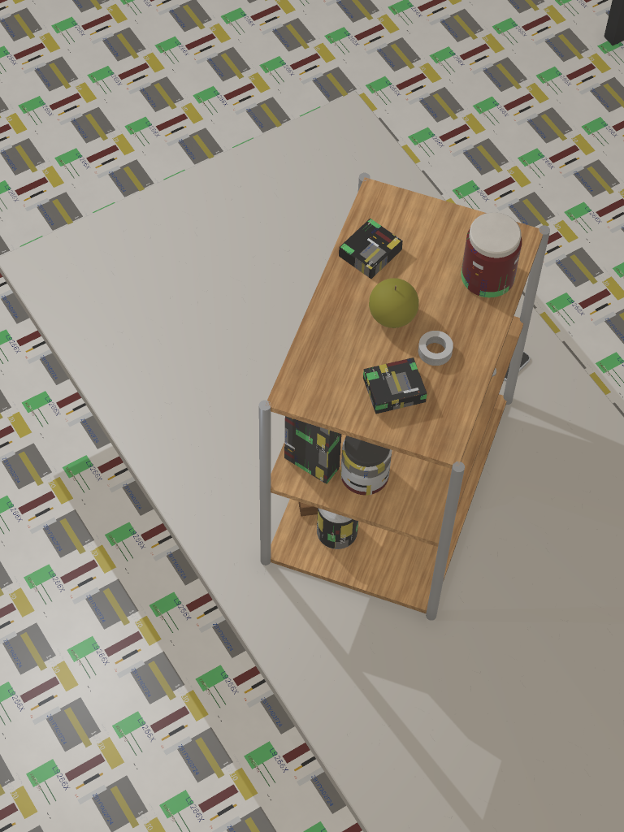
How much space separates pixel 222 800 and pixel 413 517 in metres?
1.03

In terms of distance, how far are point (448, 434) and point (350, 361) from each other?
19.7 cm

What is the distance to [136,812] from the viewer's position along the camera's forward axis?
3693 mm

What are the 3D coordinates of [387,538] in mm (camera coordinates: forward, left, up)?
(3242, -137, -221)

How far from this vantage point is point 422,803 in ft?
9.84

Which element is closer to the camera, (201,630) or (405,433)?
(405,433)

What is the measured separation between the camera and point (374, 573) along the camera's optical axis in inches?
126.19

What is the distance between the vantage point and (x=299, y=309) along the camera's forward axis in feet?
11.52

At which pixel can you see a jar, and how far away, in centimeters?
(364, 466), 290.6 centimeters

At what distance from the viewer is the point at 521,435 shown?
337.5 cm

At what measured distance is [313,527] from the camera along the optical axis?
3.25 metres

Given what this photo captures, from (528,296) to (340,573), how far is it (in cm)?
59.5

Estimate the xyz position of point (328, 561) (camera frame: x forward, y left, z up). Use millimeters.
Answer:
(3216, -30, -260)

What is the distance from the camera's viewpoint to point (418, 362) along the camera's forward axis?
2813 millimetres

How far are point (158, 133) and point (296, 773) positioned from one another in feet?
5.75

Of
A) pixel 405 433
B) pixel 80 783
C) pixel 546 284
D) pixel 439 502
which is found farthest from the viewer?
pixel 546 284

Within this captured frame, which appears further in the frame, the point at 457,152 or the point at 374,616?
the point at 457,152

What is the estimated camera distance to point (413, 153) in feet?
15.10
